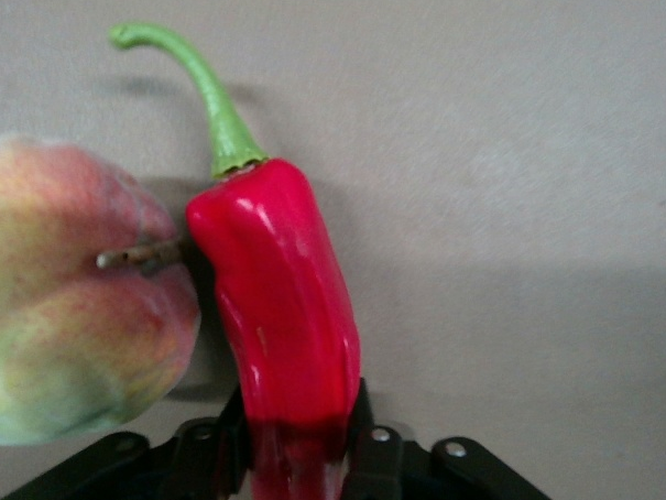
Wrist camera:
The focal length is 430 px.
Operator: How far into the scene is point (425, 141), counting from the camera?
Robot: 14.4 centimeters.
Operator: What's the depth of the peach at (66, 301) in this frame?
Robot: 8.5 centimeters.
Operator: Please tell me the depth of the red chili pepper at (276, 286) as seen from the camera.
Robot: 10.6 centimeters.
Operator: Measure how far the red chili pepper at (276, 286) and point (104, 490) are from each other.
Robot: 6.2 centimeters.
